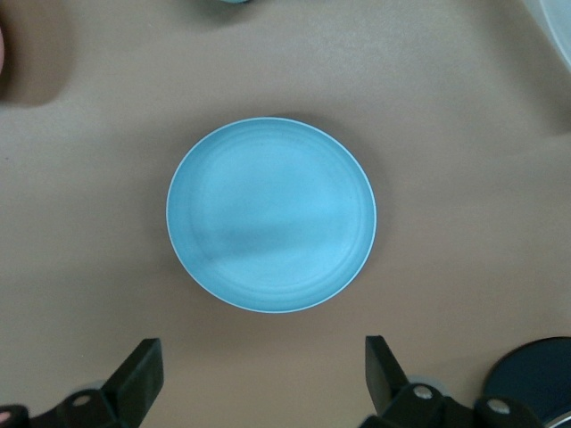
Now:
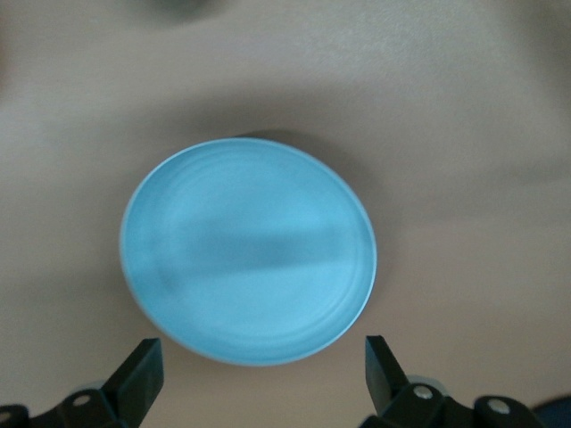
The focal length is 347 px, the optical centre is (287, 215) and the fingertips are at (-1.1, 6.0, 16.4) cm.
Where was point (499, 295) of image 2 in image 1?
[480, 251]
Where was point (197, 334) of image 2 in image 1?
[223, 291]
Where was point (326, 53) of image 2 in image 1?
[335, 50]
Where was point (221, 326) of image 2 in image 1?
[244, 284]
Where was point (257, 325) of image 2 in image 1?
[273, 282]
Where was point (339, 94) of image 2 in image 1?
[345, 83]
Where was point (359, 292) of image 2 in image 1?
[361, 249]
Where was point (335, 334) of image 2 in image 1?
[338, 288]
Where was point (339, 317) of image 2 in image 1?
[342, 274]
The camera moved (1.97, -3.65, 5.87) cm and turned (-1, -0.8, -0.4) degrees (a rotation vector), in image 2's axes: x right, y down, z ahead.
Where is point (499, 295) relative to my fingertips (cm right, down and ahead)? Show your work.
Same point in image 1: (480, 251)
Lens distortion: small
With the camera's turn undone = (480, 251) rotated by (1, 0.8, 0.4) degrees = (486, 247)
Parallax in y = 247 - 295 = -48 px
Pixels from centre = 247 - 215 = 32 px
Depth = (focal length * move down - pixels from centre * move ahead) / parallax = (347 * (-3.65) - 32 * 5.87) / (-48) = (-1266.55 - 187.84) / (-48) = -1454.39 / (-48) = 30.3 cm
Right of the camera ~ 18.7 cm
Down from the camera ~ 7.1 cm
Offset = (right, down, depth) - fingertips = (18.7, 7.1, 30.3) - (-1.1, 6.0, 16.4) = (19.8, 1.1, 13.9) cm
Would the fingertips close on that exact spot? no
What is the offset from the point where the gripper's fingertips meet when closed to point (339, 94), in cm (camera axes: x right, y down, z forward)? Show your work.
Same point in image 1: (345, 83)
Lens distortion: small
With the camera's turn undone = (345, 83) rotated by (1, 0.8, 0.4) degrees = (351, 76)
Parallax in y = 76 - 94 = -18 px
Pixels from centre = 76 - 215 = -139 px
Depth = (focal length * move down - pixels from centre * move ahead) / parallax = (347 * (-3.65) - (-139) * 5.87) / (-18) = (-1266.55 - (-815.93)) / (-18) = -450.62 / (-18) = 25.0 cm
Right of the camera = (x - centre x) * depth / focal length = (339 - 287) * 25.0 / 347 = 3.7 cm
Down from the camera = (y - centre y) * depth / focal length = (94 - 215) * 25.0 / 347 = -8.7 cm
Offset = (right, down, depth) - fingertips = (3.7, -8.7, 25.0) - (-1.1, 6.0, 16.4) = (4.8, -14.7, 8.6) cm
Would the fingertips close on that exact spot? no
